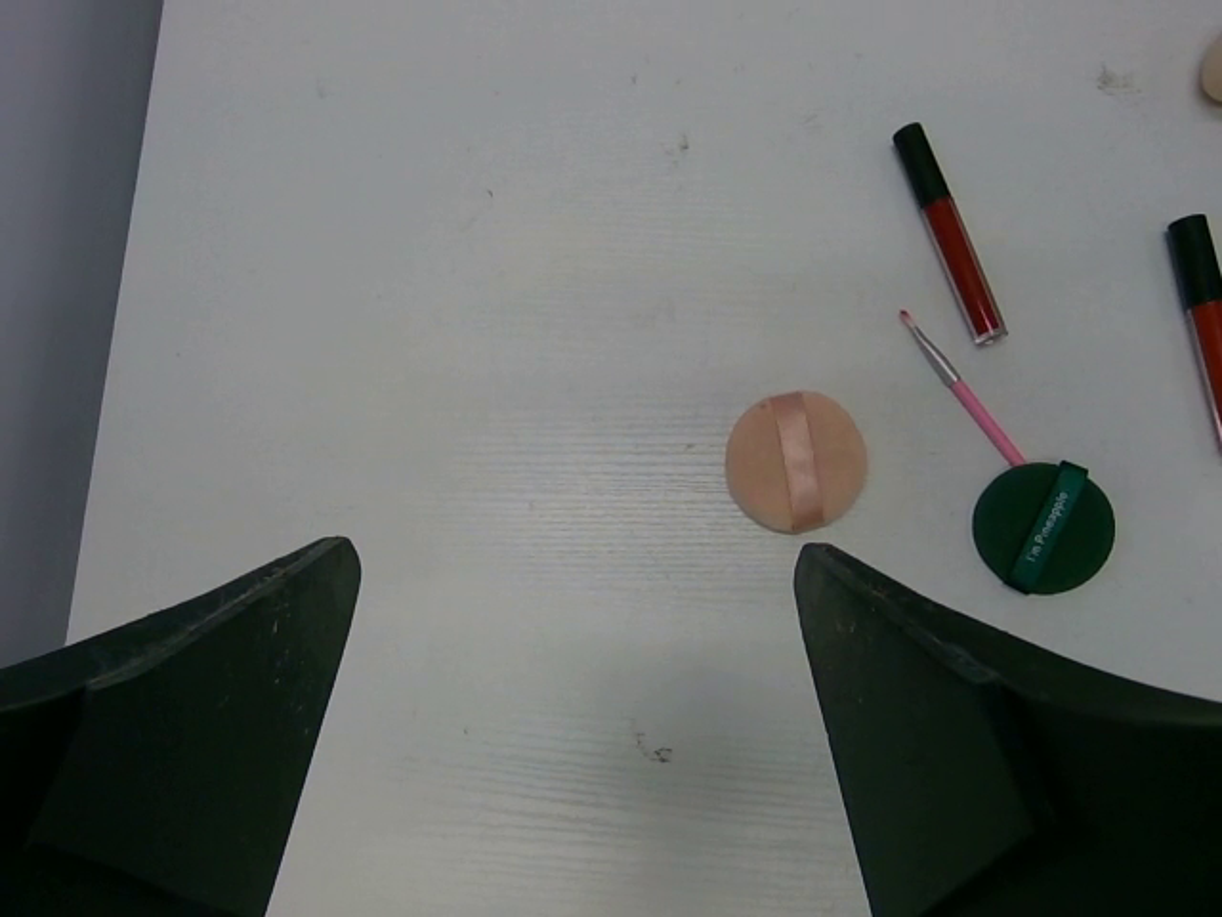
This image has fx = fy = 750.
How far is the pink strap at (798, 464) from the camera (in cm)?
31.3
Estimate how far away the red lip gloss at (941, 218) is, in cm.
33.3
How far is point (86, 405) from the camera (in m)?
0.39
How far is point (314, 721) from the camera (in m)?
0.13
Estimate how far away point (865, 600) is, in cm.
11.2
